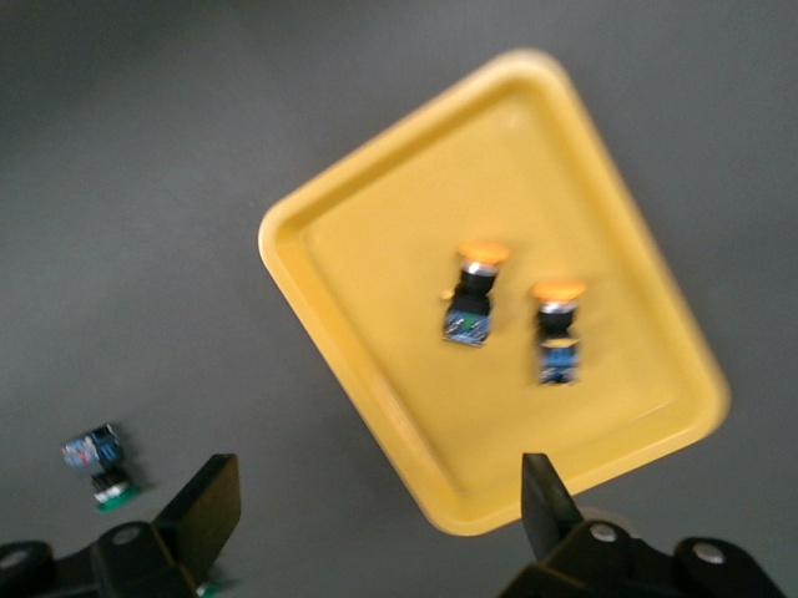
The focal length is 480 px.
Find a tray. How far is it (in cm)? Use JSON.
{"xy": [373, 300], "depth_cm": 42.2}
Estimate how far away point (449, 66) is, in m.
0.38
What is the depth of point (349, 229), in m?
0.41
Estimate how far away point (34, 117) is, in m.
0.42
